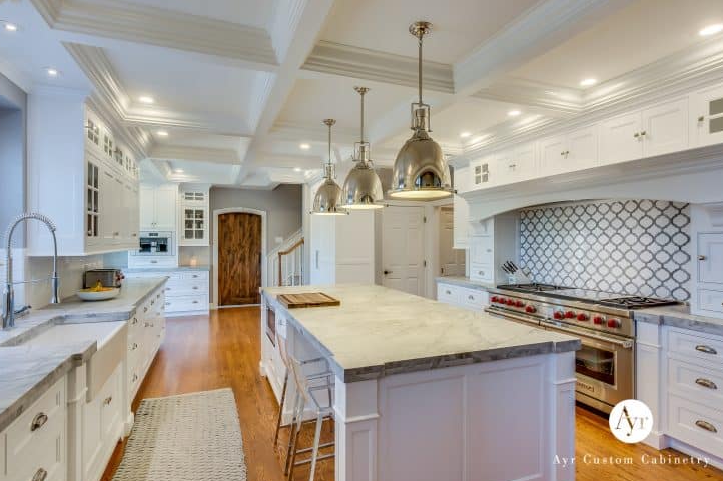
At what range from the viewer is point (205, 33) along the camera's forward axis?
2.05 m

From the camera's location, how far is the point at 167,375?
3.95 meters

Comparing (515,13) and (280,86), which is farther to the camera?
(280,86)

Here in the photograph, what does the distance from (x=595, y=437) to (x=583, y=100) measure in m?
2.43

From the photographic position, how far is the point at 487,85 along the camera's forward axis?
246cm

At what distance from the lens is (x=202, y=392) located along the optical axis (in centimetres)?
349

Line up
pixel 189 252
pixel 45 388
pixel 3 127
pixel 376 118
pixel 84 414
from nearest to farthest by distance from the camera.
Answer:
pixel 45 388, pixel 84 414, pixel 3 127, pixel 376 118, pixel 189 252

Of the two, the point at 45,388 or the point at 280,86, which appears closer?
the point at 45,388

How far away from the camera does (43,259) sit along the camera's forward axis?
8.93 ft

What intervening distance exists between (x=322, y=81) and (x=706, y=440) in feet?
10.8

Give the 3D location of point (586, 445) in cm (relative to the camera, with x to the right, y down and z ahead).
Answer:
(149, 136, 261)

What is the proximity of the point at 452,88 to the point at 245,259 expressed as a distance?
6.53 meters

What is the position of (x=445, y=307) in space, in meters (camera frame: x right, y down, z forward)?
(0.58, 0.47, 2.72)

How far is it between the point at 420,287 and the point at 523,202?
10.2ft

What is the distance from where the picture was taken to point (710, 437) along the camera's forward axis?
2.35 m

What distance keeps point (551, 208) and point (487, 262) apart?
873mm

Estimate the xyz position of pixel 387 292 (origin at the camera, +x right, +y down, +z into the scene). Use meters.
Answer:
(0.22, 0.46, 3.44)

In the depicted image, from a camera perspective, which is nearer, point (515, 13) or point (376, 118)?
point (515, 13)

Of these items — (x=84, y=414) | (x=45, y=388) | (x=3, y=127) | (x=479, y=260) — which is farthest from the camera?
(x=479, y=260)

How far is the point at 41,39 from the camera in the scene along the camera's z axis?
1923 millimetres

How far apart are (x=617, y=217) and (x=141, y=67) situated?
12.7 ft

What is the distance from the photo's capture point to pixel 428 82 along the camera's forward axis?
8.27 feet

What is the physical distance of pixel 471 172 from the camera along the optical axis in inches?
178
